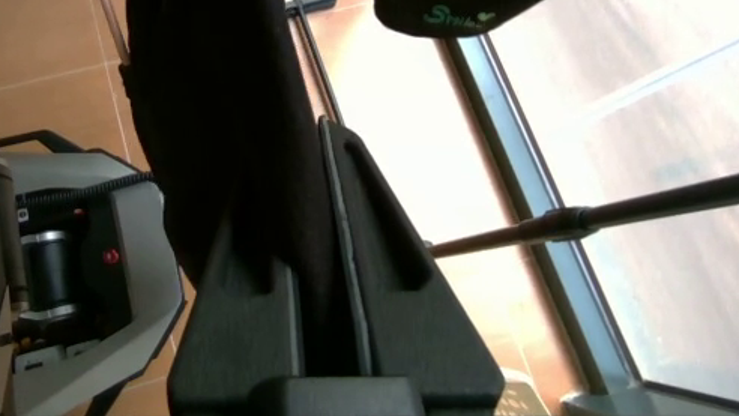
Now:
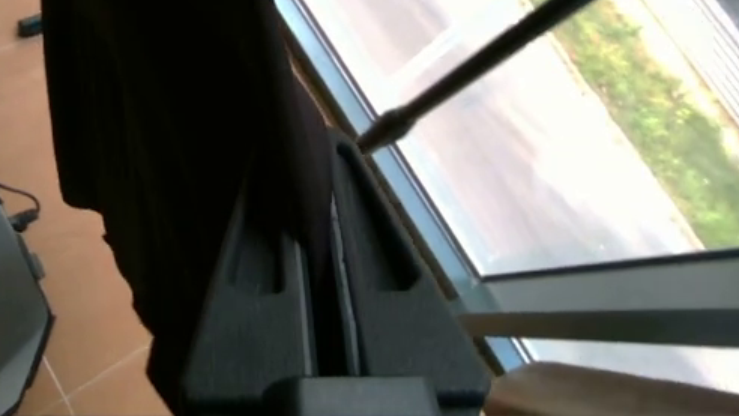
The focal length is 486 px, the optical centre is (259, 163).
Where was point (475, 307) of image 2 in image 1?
[626, 410]
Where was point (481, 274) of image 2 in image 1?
[643, 377]
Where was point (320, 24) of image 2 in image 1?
[501, 60]
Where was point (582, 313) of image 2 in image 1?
out of view
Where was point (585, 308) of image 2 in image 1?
out of view
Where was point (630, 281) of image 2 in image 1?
out of view
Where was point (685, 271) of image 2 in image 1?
out of view
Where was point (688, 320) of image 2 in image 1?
out of view
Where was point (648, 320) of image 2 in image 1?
out of view
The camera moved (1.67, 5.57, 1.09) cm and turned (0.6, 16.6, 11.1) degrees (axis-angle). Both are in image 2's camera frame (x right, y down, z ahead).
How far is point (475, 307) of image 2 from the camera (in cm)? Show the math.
Same point in image 1: (626, 410)
Lens distortion: too large to triangulate
Estimated depth ≈ 119.3 cm
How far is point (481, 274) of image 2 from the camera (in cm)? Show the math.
Same point in image 1: (643, 377)
Lens distortion: too large to triangulate
Estimated depth ≈ 133.2 cm
